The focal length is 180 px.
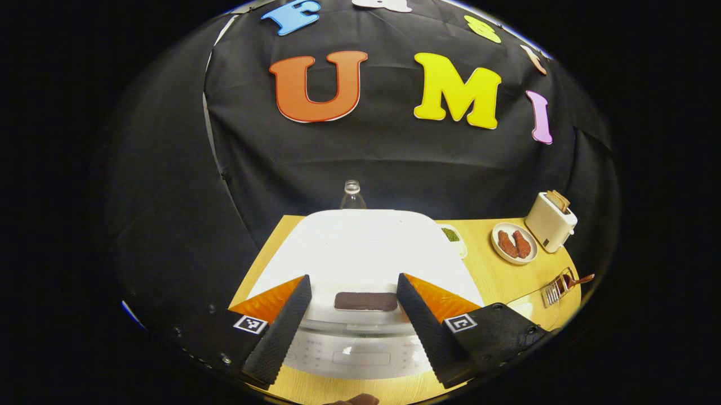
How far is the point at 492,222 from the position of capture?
1.776ft

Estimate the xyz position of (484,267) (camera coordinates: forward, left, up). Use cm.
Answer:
(37.1, -33.2, -18.9)

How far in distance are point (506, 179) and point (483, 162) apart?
0.569 feet

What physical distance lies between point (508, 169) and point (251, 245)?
4.093 feet

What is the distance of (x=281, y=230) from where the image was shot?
1.759 ft

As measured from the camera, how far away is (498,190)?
0.622m

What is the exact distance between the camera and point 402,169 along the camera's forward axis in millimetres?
599

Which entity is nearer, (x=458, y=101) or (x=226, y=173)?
(x=458, y=101)

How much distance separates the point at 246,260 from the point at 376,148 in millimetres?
820

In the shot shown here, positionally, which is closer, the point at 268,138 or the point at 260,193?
the point at 268,138

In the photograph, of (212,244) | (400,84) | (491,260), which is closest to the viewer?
(491,260)

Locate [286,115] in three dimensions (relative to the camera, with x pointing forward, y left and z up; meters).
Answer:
(0.485, 0.244, 0.338)

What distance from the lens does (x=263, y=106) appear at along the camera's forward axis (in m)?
0.455

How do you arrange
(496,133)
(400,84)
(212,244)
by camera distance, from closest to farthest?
(400,84) → (496,133) → (212,244)

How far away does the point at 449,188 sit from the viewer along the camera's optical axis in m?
0.631

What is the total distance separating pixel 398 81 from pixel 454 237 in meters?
0.574

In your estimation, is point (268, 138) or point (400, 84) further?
point (268, 138)

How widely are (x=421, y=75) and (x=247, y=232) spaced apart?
1.001m

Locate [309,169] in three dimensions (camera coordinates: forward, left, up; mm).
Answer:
(596, 178, 144)

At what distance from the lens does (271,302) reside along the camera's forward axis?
9.5 centimetres

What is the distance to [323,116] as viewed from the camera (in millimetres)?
498

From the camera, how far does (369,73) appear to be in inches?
16.28

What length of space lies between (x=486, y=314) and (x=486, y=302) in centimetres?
35.5
